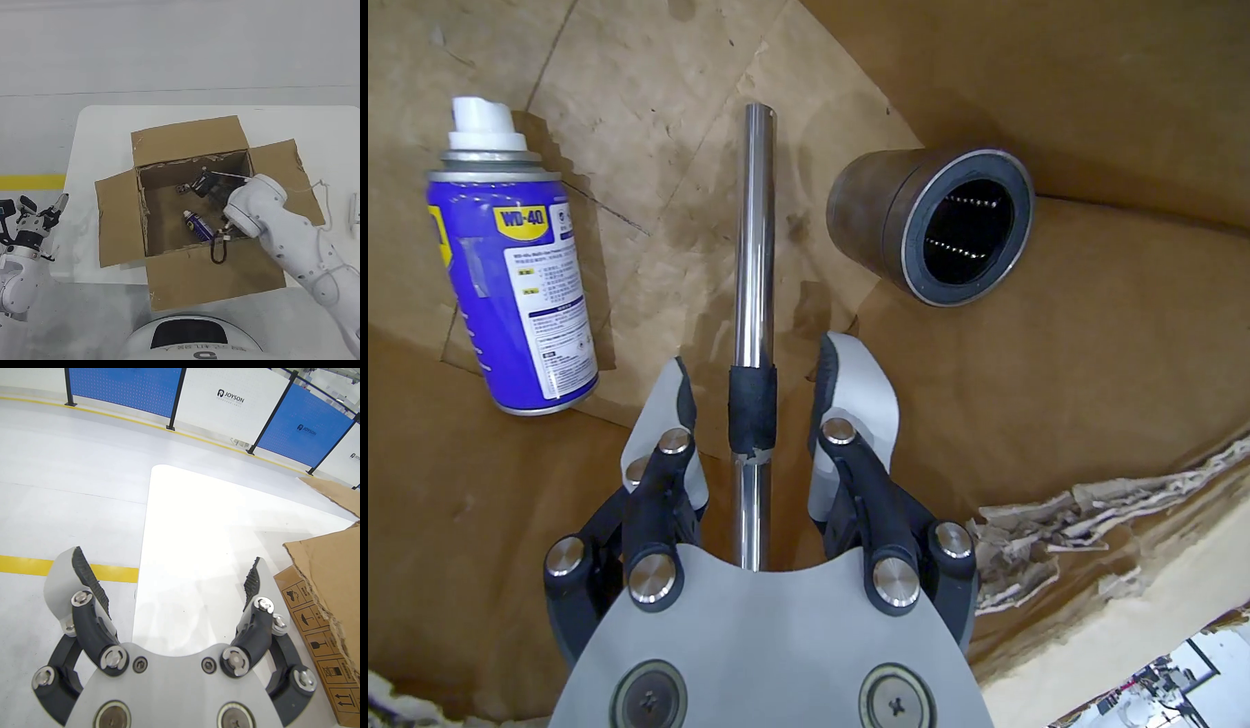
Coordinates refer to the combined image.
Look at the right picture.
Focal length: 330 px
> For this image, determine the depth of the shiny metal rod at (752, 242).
Roughly 10.3 centimeters.
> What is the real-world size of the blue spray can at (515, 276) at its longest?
I'd guess 11.9 centimeters.
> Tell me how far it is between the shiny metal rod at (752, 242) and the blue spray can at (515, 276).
Close to 8.7 centimeters.
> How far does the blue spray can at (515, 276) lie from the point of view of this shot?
Looks like 11.7 centimeters.
